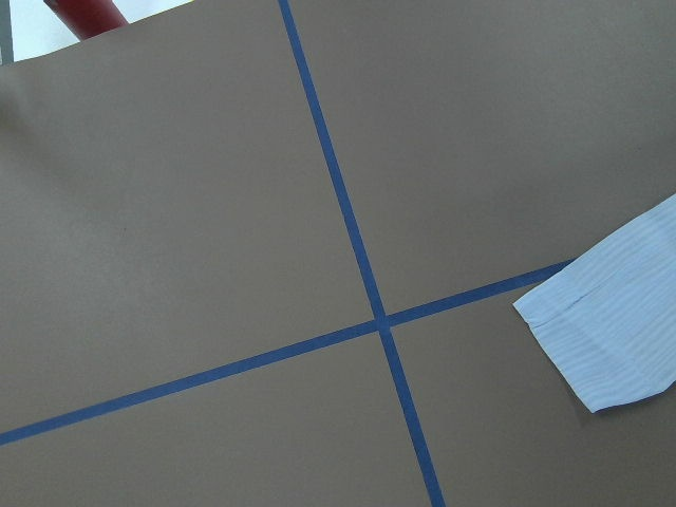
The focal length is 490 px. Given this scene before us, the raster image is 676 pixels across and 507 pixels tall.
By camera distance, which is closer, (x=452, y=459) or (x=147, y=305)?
(x=452, y=459)

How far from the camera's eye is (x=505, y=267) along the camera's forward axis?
0.413 metres

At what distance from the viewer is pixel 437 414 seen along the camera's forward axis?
38.9 cm

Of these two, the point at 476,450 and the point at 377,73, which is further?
the point at 377,73

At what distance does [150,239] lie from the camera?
1.531 ft

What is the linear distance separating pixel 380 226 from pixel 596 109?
22.0 centimetres

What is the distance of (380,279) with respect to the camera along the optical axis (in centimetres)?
42.5

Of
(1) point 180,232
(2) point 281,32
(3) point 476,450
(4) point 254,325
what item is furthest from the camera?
(2) point 281,32

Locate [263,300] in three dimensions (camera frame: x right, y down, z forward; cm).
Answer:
(-6.6, 3.9, 43.5)

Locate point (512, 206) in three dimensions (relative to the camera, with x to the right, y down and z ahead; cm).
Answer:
(15.1, -4.3, 42.6)

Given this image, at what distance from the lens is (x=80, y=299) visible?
45.9 cm

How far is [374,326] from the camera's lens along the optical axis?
16.34 inches

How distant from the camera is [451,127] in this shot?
1.491 ft

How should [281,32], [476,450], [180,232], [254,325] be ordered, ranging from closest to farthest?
[476,450] < [254,325] < [180,232] < [281,32]

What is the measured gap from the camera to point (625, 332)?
0.384 meters

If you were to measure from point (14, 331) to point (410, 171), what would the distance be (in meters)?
0.399

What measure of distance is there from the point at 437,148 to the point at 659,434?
11.37 inches

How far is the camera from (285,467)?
0.394 m

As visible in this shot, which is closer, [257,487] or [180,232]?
[257,487]

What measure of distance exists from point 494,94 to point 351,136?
0.139 meters

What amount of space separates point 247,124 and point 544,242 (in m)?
0.298

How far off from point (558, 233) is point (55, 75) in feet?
1.777

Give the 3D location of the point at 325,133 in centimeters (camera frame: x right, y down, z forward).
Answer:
(-1.2, -11.8, 47.1)
